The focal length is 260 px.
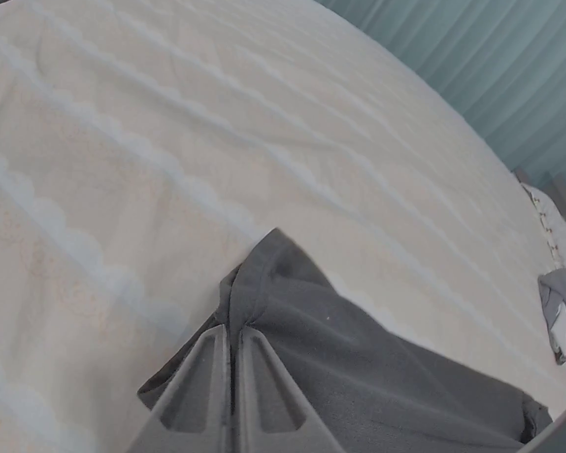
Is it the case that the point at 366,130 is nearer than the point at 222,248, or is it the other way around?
the point at 222,248

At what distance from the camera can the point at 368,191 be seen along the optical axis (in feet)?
0.864

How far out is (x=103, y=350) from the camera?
0.095 m

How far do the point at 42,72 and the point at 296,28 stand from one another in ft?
1.700

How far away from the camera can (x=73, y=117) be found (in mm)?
133

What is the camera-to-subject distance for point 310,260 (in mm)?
184

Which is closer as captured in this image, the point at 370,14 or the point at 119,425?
the point at 119,425

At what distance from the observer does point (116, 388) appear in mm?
91

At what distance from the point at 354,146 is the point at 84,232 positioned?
28.2 centimetres

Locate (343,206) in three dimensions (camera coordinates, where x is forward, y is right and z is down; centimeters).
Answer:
(23.0, 5.4, -1.7)

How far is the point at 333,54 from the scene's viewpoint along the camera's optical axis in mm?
477

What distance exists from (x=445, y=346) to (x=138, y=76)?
14.95 inches

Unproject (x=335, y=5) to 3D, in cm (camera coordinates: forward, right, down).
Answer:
(109.7, 33.8, -115.9)

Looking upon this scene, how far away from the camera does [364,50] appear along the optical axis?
68.4 centimetres

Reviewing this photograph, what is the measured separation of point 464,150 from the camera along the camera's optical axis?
642 mm

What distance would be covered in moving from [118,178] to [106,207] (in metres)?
0.022

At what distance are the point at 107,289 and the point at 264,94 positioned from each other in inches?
9.78

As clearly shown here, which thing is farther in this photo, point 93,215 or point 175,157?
point 175,157

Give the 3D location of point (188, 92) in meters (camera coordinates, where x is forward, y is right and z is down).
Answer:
(0.207, -0.084, -0.124)

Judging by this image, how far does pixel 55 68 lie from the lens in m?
0.140

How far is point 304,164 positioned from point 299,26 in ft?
1.590

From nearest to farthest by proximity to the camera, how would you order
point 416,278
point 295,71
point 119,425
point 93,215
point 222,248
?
point 119,425 → point 93,215 → point 222,248 → point 416,278 → point 295,71

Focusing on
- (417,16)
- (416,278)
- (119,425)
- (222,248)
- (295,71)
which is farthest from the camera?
(417,16)
